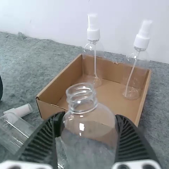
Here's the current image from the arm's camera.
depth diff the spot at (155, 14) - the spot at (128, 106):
9 centimetres
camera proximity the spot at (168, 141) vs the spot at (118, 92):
The spot at (168, 141)
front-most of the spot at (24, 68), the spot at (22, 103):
The spot at (22, 103)
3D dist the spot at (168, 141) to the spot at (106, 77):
19 centimetres
